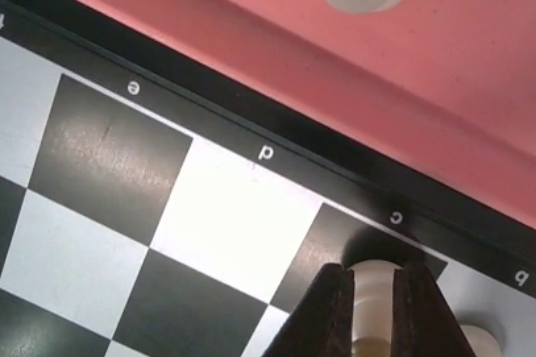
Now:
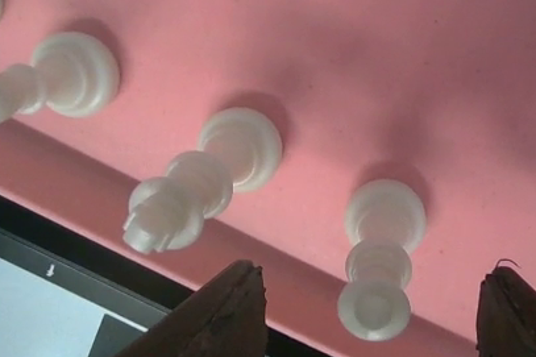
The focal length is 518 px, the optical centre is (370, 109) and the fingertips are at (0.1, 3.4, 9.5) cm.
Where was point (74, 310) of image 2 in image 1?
[40, 73]
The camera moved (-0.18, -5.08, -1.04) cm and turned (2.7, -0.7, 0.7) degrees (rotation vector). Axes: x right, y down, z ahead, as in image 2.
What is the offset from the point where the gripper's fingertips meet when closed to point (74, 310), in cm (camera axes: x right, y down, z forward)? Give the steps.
Match in image 1: (40, 73)
Lens distortion: small
Without the rotation = (40, 73) rotated by (-2.7, 0.7, -0.7) degrees = (49, 102)
Disparity in y = 102 - 310 = -208 px
Pixels from centre = 102 - 109 = -7 px
Depth = (focal length × move down - pixels from centre × move ahead) / disparity = (518 × (-5.08) - (-7) × (-1.04)) / (-208) = (-2631.44 - 7.28) / (-208) = -2638.72 / (-208) = 12.7 cm
Right of the camera ≈ -7.4 cm
Down from the camera ≈ 5.0 cm
From the fingertips = (right, down, depth) - fingertips = (-7.4, 5.0, 12.7) - (0.1, 3.4, 9.5) = (-7.5, 1.6, 3.2) cm
Between the fingers? no
